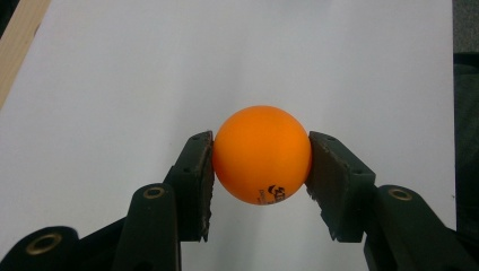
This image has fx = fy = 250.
Could you tell me whether the orange ball would fit into a gap 7.6 centimeters wide?
=> Yes
Need depth of the orange ball from the camera. (in centimeters) A rough figure will do.
=> Approx. 7 centimeters
